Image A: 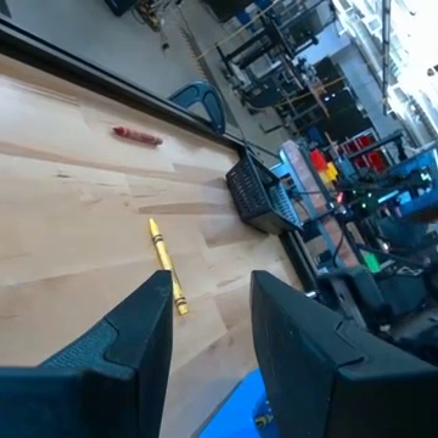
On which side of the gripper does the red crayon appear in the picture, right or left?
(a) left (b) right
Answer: (a) left
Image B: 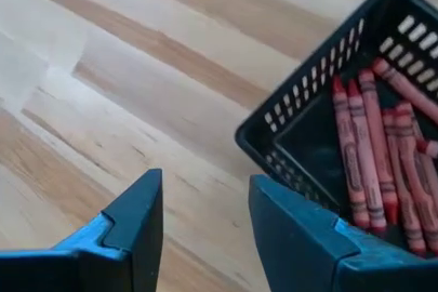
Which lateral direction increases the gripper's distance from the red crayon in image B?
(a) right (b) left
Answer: (b) left
